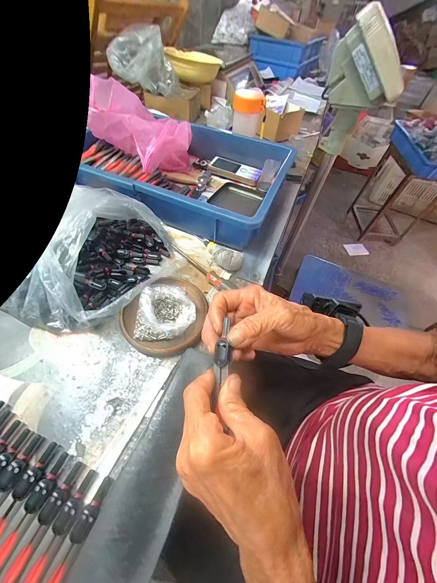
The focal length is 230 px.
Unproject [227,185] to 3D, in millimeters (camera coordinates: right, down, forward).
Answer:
(19, -233, 502)

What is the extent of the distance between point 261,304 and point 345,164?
2.278 m

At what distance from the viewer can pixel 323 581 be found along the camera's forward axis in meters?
0.189

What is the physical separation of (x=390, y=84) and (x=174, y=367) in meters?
0.657

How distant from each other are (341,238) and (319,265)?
51.1 centimetres

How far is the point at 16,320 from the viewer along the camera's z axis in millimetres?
298

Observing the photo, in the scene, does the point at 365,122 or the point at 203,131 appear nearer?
the point at 203,131

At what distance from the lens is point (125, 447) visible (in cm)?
23.2

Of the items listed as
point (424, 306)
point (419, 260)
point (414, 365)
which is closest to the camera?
point (414, 365)

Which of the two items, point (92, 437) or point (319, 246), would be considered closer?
point (92, 437)

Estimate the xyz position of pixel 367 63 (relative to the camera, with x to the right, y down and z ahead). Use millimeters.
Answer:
(280, -428, 427)

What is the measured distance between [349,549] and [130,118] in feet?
1.950

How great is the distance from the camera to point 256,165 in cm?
53.4

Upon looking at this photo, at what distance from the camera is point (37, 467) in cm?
21.0

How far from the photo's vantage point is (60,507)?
0.631 ft

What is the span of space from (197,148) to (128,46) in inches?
13.33

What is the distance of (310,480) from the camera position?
25.3cm

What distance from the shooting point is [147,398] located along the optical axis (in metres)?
0.258

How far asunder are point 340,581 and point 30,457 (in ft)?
0.946

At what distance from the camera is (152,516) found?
0.636 ft

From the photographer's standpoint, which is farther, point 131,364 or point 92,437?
point 131,364

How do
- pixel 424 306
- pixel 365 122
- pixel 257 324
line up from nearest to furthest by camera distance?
1. pixel 257 324
2. pixel 424 306
3. pixel 365 122

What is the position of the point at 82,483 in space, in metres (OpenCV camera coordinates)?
(-0.127, 0.178, 0.211)
